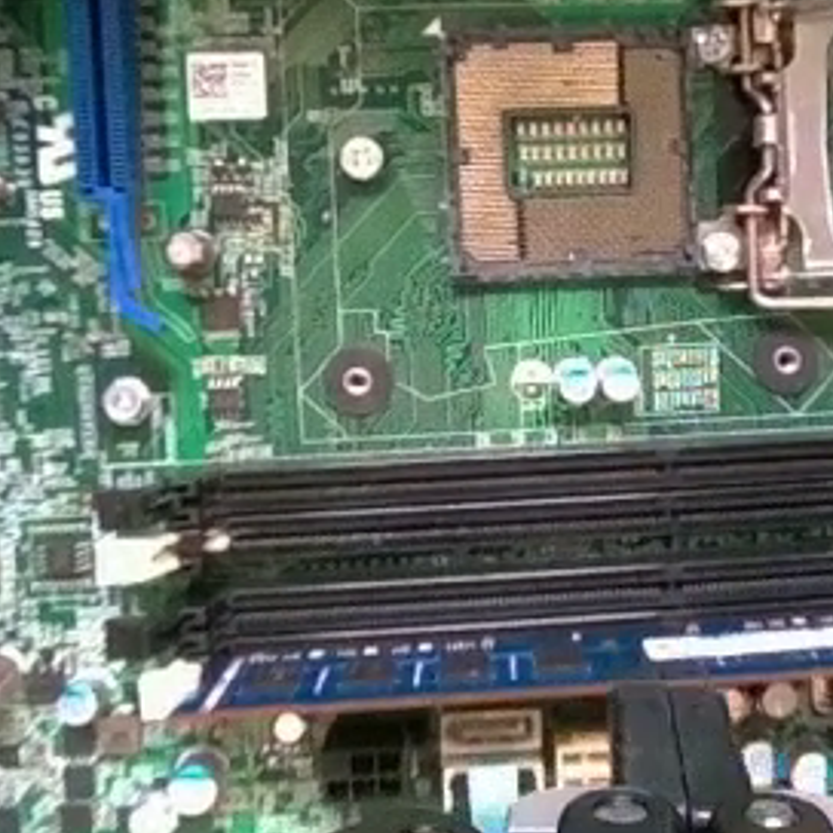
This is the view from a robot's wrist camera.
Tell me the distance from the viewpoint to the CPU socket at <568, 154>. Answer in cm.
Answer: 20.8 centimetres
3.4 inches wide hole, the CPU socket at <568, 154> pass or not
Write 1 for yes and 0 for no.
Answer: 1
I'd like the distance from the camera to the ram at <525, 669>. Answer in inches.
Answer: 7.7 inches
